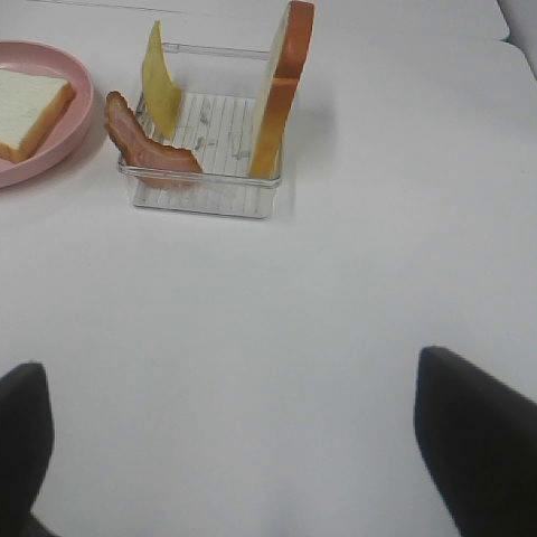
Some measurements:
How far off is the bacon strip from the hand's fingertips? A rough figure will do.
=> about 37 cm
